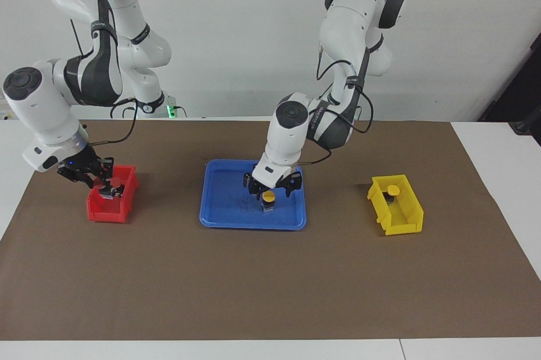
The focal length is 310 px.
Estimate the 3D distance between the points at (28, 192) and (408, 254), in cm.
122.8
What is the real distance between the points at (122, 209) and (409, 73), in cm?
178.2
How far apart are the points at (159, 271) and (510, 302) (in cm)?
98.7
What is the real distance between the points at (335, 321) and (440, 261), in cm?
38.2
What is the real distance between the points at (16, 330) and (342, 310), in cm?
84.8
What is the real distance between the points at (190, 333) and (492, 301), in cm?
83.3
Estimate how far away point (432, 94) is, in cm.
196.8
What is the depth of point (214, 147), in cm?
116.3
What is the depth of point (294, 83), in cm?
186.3
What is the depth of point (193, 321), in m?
0.806
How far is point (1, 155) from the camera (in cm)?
111.3
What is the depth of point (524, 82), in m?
1.873
